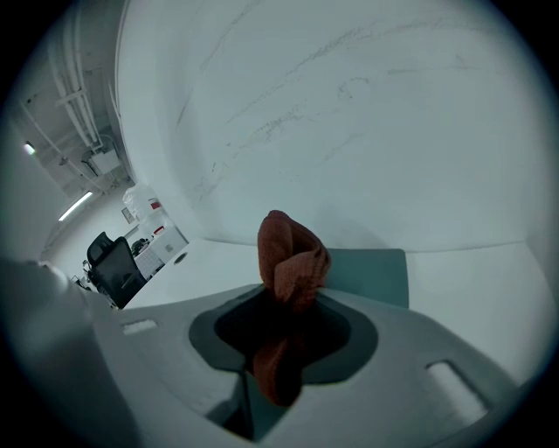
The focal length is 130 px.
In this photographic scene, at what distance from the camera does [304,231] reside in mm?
117

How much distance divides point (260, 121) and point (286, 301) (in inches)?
7.02

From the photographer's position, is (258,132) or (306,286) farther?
(258,132)

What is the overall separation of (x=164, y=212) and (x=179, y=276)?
1095mm

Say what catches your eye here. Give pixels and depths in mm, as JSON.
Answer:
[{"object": "cloth", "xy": [287, 255], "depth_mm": 109}, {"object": "notebook", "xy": [368, 273], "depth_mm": 111}]

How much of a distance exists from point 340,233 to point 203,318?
0.158m

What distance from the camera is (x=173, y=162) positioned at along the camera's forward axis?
1.046ft

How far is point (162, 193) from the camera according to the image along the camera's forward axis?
66.1 centimetres

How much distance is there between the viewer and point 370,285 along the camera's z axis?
3.94 inches

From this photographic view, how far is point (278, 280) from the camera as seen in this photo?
0.093 m

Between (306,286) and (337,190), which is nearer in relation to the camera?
(306,286)

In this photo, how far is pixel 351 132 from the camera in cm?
9.3

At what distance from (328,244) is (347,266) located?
49mm

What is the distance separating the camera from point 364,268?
0.387ft

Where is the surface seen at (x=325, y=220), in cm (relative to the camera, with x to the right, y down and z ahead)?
(5.6, -0.2, 15.9)

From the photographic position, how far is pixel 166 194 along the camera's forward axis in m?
0.610

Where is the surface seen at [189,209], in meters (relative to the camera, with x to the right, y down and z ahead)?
(-0.352, -0.048, 0.456)

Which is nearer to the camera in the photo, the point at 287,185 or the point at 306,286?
the point at 306,286
